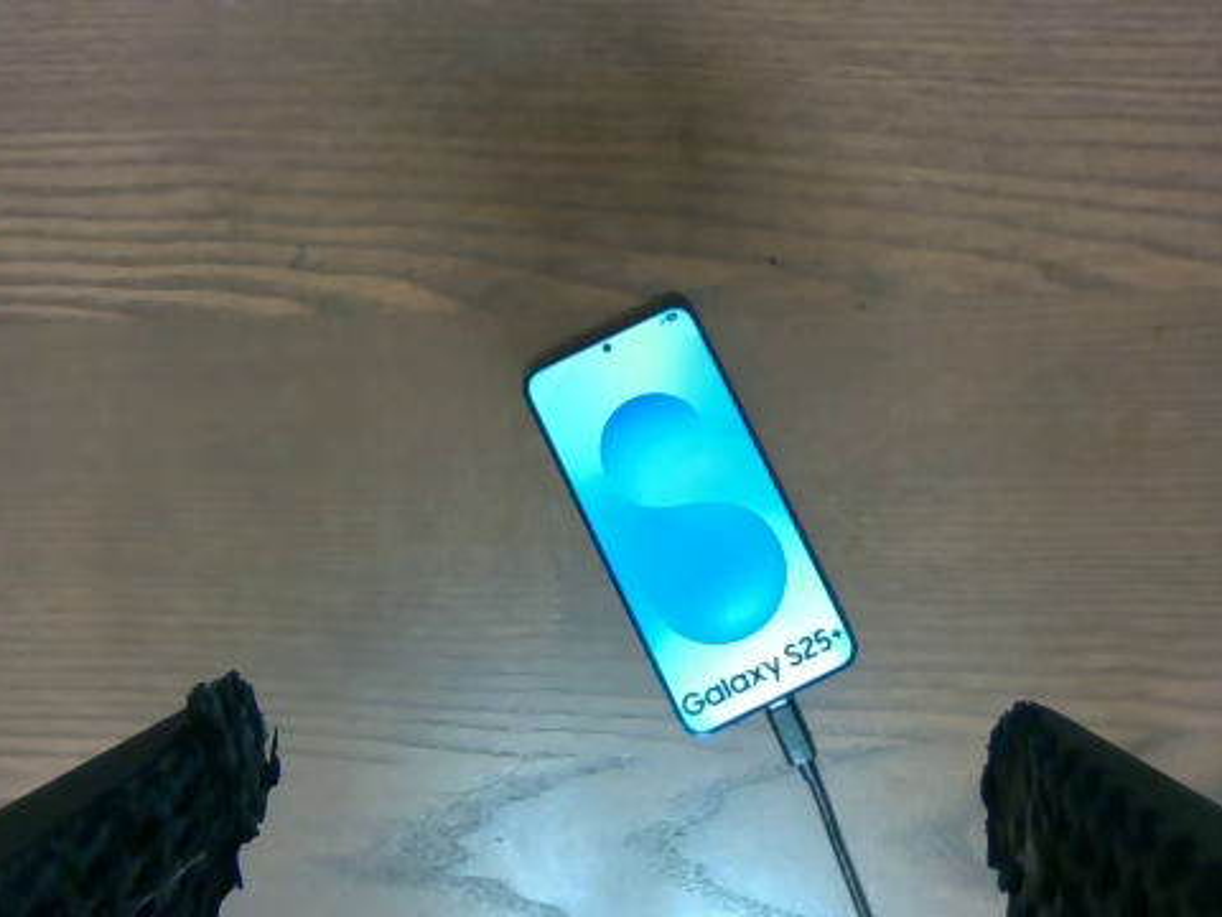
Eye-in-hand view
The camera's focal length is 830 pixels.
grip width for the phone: 7.2 cm
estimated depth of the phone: 32.1 cm
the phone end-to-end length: 16.0 cm
